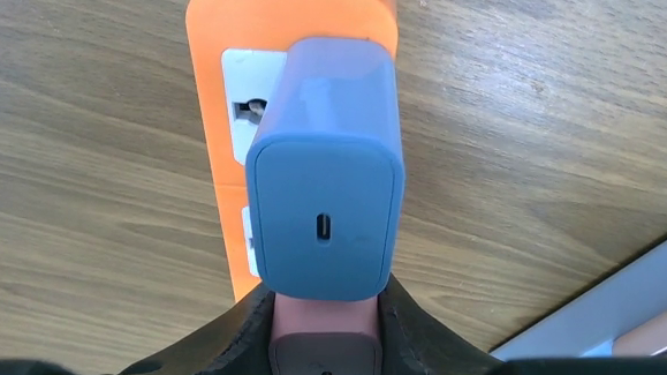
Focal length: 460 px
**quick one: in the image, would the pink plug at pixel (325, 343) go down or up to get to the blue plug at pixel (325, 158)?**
Up.

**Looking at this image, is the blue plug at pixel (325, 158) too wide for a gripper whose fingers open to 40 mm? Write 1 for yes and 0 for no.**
0

